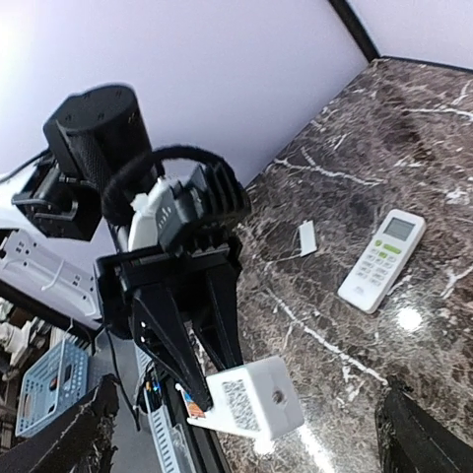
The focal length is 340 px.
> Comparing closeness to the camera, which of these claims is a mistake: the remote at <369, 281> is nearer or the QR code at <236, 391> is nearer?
The remote is nearer
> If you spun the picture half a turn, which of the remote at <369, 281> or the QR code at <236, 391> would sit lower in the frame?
The remote
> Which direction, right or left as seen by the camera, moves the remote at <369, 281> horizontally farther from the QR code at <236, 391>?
Right
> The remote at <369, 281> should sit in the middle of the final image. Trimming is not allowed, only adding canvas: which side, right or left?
Right
